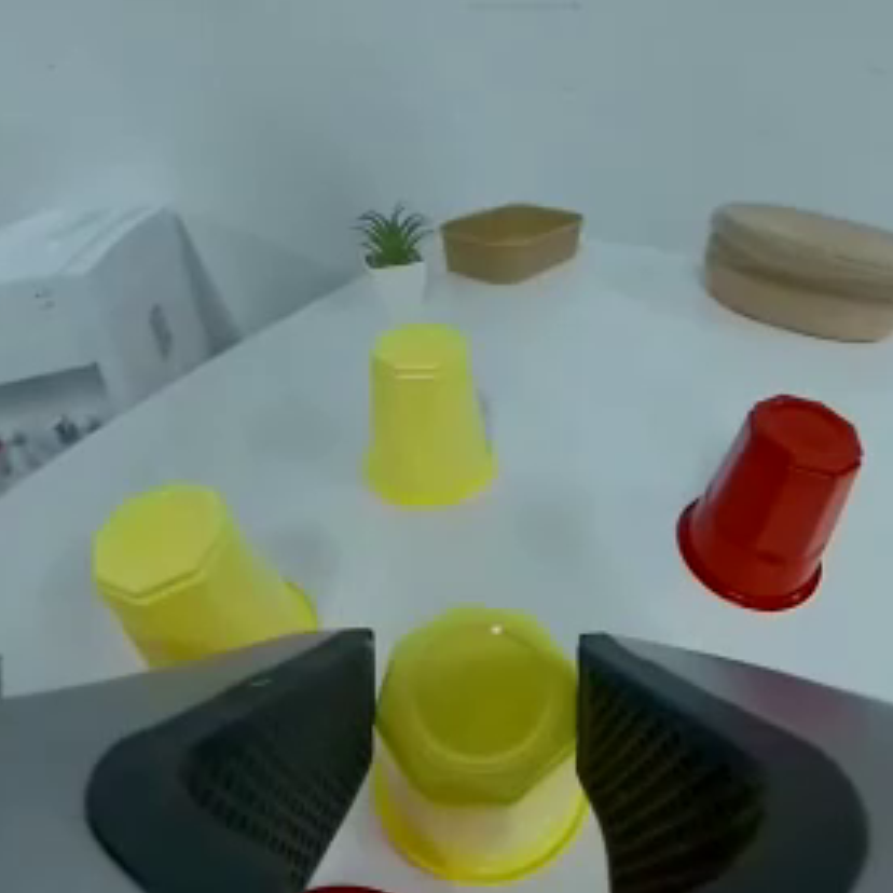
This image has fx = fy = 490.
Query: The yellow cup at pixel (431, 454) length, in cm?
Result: 9.3 cm
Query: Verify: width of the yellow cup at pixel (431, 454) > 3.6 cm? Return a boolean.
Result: true
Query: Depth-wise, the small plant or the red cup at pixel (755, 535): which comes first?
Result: the red cup
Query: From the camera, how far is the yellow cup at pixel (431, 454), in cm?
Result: 24.0 cm
